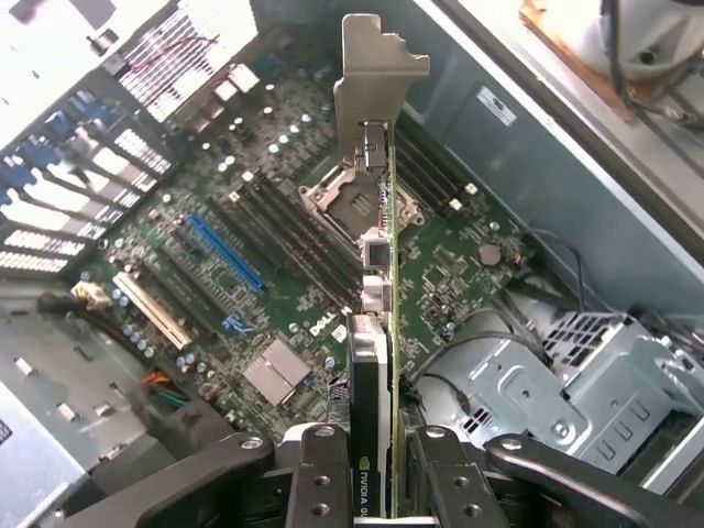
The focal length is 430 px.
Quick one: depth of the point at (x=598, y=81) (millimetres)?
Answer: Close to 428 millimeters.
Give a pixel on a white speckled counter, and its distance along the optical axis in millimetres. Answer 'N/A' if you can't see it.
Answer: N/A
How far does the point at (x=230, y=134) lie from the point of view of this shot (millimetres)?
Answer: Its depth is about 396 millimeters.
